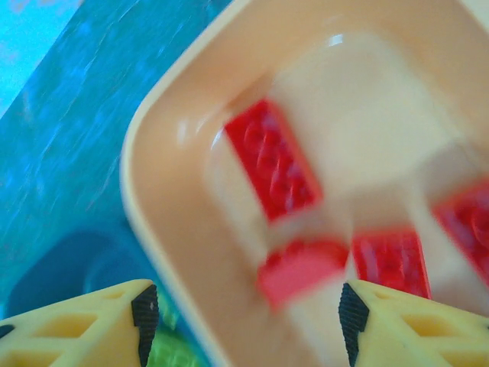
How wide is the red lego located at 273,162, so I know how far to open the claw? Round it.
about 0.03m
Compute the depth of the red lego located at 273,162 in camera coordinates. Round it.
about 0.16m
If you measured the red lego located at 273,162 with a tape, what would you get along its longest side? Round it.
about 0.06m
